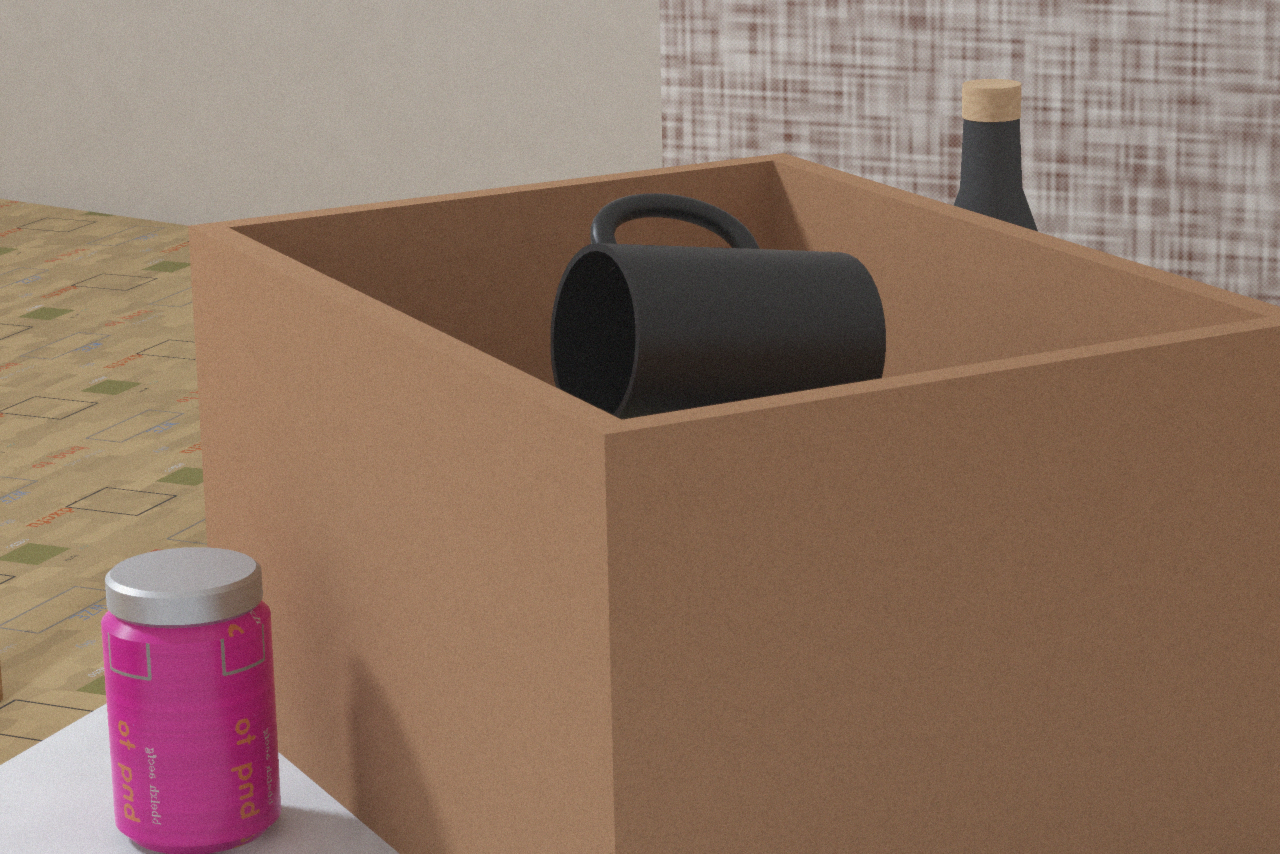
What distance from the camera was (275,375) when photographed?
137.2 cm

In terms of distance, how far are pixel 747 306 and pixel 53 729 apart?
2369 mm

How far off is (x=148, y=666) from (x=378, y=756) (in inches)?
3.94

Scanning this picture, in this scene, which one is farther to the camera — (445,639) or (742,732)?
(445,639)

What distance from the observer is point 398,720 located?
1304 millimetres

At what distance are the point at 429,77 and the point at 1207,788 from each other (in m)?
4.457

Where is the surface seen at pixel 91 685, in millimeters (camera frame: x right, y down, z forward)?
(-606, 286, 3652)

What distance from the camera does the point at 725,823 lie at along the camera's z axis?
1.158m

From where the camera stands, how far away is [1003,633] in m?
1.197

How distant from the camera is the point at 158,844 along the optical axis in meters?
1.322

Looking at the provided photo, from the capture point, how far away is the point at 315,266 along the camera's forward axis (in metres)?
1.460

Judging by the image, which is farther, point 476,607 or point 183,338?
point 183,338

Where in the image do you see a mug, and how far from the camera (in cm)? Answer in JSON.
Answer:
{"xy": [707, 316], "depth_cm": 126.8}

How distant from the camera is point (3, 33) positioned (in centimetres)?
620.9

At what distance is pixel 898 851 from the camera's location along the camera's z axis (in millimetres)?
1197

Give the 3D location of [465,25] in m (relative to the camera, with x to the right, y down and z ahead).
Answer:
(-0.293, -0.674, 5.545)

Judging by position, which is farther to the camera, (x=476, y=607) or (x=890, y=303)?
(x=890, y=303)

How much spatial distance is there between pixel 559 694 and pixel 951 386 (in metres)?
0.175
